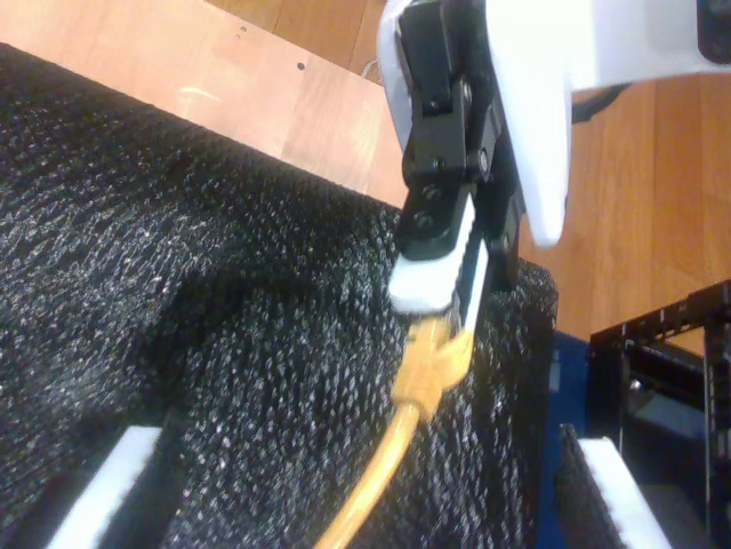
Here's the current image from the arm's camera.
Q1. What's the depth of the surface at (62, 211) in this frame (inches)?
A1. The depth is 17.3 in.

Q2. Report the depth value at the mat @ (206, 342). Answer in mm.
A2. Estimated at 458 mm.

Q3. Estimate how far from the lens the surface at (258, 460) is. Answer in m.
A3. About 0.452 m from the camera.

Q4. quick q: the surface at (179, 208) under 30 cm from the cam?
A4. no

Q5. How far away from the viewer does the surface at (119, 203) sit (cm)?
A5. It's roughly 45.7 cm from the lens.

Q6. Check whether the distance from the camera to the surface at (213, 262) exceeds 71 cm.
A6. no

